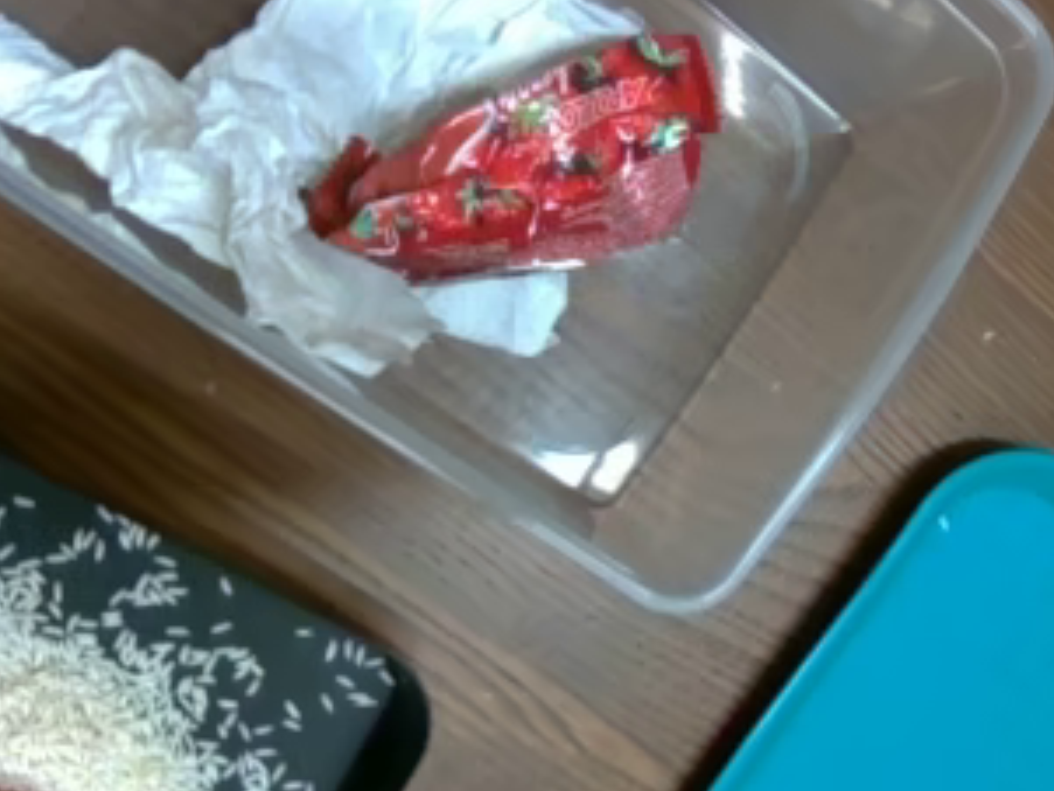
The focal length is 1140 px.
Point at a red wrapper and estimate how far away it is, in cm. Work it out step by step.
Position in the image: (548, 180)
Opposite edges: (335, 243), (717, 116)
Apparent size = √((717 − 335)² + (243 − 116)²) = 403 px
True size ≈ 11.4 cm
Depth = focal length × true size ÷ apparent size = 1140 × 11.4 ÷ 403 = 32.2 cm
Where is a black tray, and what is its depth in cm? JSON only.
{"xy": [351, 750], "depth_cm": 36.9}
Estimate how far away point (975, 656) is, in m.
0.421
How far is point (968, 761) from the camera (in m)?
0.426
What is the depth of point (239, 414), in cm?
35.2
